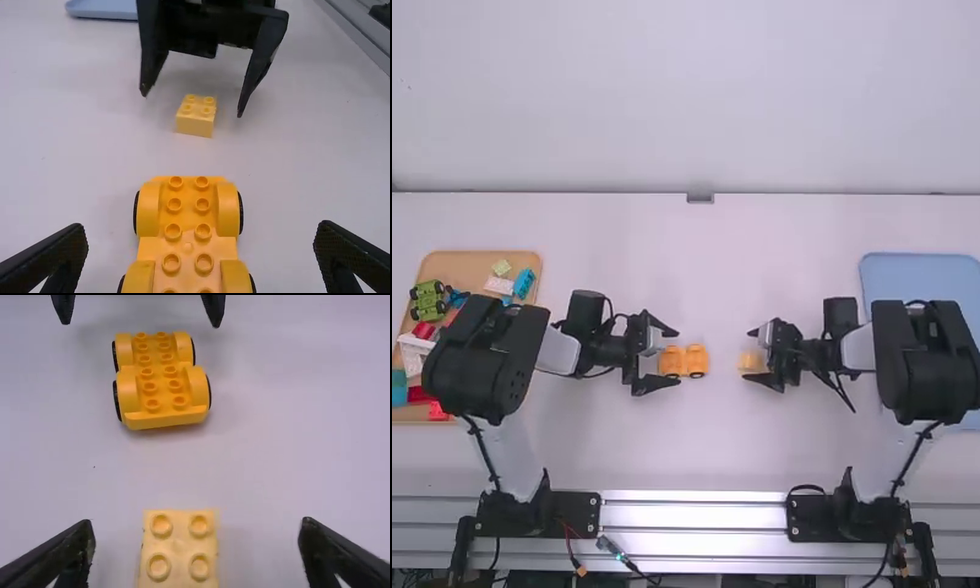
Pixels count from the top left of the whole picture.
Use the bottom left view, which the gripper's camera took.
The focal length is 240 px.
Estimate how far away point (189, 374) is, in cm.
15.2
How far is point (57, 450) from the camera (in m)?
0.148
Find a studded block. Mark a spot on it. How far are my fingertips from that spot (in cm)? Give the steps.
Where the fingertips would meet: pixel (197, 532), depth ≈ 9.5 cm
Studded block: pixel (180, 548), depth ≈ 9.7 cm
Forward = object depth - fingertip depth = 9.7 - 9.5 = 0.2 cm
Right of the fingertips ≈ -0.7 cm
Down from the fingertips ≈ 0.7 cm
Straight-line distance = √(forward² + right² + down²) = √(0.2² + (-0.7)² + 0.7²) = 1.0 cm
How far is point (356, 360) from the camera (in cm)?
23.8
